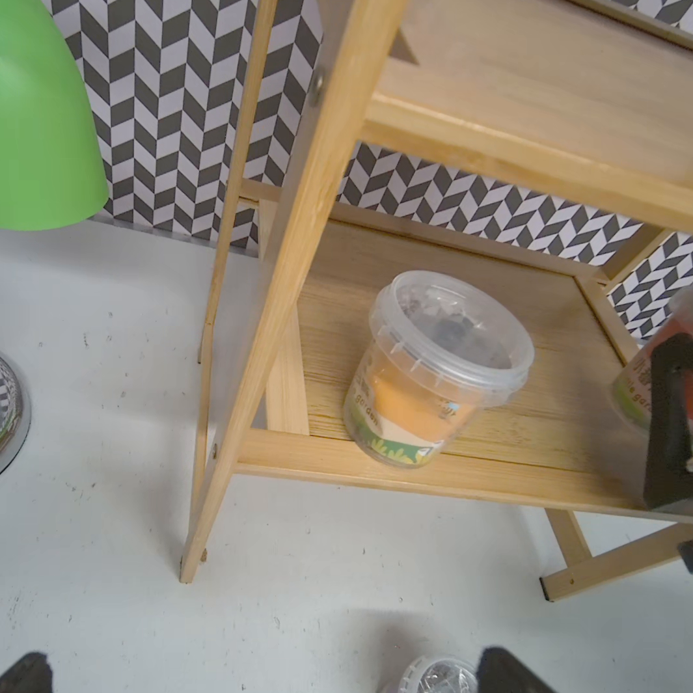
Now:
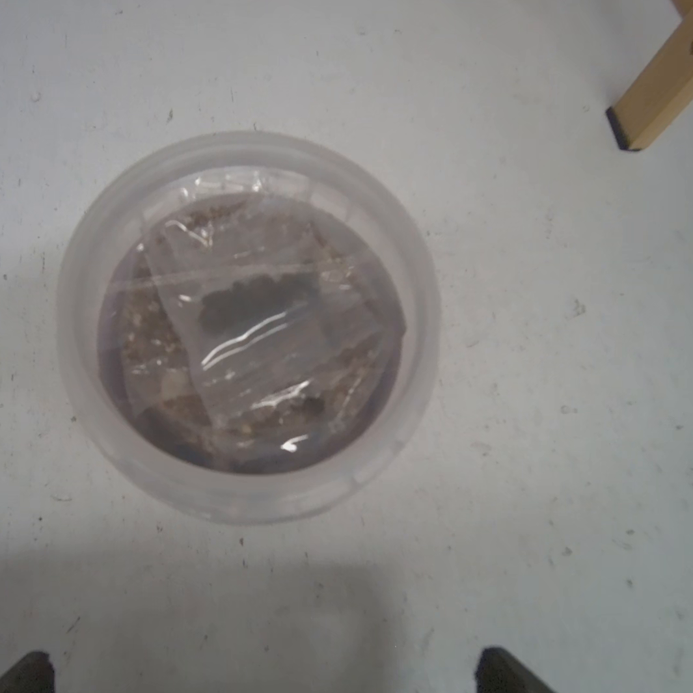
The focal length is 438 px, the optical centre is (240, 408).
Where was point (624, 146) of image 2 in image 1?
[547, 598]
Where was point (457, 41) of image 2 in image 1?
[473, 527]
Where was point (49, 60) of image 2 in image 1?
[304, 507]
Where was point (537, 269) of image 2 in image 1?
hidden
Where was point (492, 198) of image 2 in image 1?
[493, 619]
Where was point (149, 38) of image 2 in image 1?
[345, 502]
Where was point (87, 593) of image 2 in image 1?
out of view
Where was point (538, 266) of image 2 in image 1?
hidden
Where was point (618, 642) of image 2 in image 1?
out of view
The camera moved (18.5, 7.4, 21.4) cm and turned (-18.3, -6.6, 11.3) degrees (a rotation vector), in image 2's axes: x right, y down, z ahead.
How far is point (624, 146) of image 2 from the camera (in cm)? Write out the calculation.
Same point in image 1: (547, 598)
Lens distortion: small, but non-square pixels can throw off triangulation
Depth ≈ 17.8 cm
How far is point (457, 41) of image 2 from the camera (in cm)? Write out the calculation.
Same point in image 1: (473, 527)
Lens distortion: small, but non-square pixels can throw off triangulation
Depth ≈ 19.2 cm
